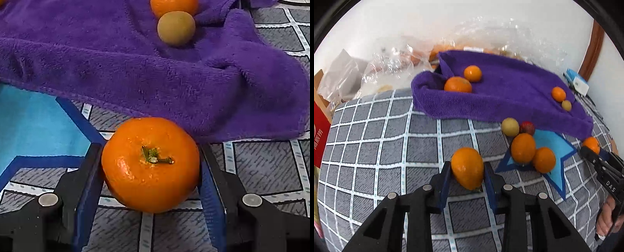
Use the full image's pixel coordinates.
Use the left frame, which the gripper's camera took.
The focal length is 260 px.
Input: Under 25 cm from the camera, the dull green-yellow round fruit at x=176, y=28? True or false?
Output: true
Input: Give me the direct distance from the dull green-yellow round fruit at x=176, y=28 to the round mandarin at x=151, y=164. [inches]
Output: 4.6 in
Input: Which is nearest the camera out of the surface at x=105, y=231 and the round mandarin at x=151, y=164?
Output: the round mandarin at x=151, y=164
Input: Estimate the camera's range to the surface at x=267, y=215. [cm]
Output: 7.1 cm
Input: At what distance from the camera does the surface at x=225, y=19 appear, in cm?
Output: 17.5 cm
